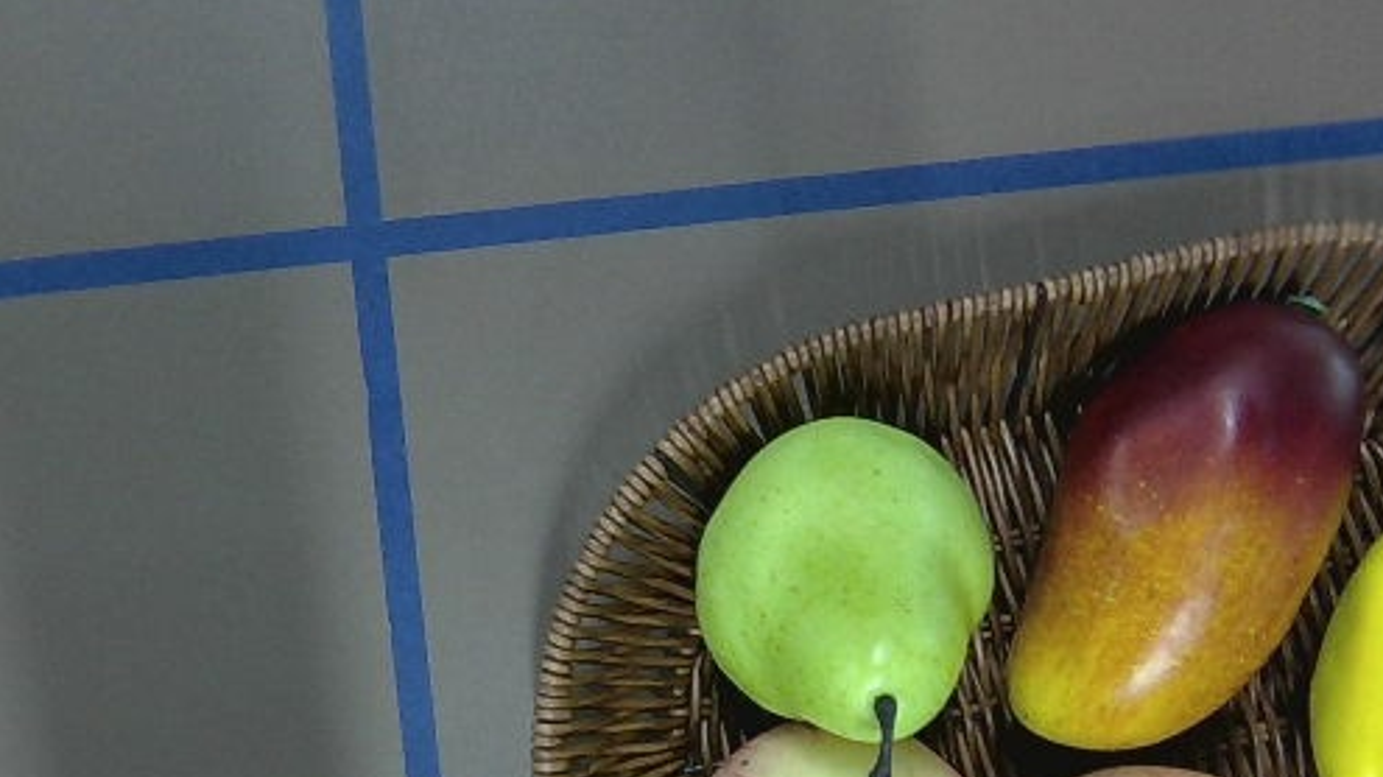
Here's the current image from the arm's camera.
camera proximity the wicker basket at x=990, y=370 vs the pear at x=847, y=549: The pear
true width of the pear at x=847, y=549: 6.9 centimetres
